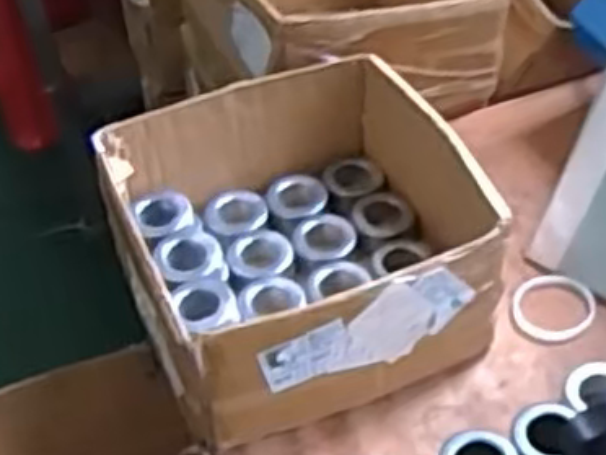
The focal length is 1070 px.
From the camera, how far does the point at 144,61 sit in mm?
1583

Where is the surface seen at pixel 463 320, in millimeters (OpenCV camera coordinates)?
(154, 89, 1021)

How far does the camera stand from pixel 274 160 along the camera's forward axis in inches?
47.03

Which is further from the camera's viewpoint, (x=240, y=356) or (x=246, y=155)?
(x=246, y=155)

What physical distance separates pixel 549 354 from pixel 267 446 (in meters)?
0.299

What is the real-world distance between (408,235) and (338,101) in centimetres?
17.0

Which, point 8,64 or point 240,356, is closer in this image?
point 240,356

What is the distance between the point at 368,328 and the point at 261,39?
387 mm

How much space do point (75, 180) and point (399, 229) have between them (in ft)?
3.828

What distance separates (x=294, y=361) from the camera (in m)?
0.937

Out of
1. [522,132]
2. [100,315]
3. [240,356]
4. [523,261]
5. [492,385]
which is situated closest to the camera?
[240,356]

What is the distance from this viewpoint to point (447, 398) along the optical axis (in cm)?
104.5

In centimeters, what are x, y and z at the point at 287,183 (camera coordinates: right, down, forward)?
(-1.7, -4.9, 119.9)

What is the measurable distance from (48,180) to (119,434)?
1.127m

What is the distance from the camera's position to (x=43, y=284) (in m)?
2.095

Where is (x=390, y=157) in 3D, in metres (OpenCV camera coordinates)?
(0.099, -0.079, 1.211)

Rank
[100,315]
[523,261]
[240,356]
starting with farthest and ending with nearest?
[100,315] > [523,261] > [240,356]

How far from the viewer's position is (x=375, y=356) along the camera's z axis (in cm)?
97.3

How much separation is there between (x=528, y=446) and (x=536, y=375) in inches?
5.91

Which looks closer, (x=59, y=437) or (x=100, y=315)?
(x=59, y=437)

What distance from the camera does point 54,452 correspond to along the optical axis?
1155 mm

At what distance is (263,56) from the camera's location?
117.6 cm

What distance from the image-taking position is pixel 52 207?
7.076 ft
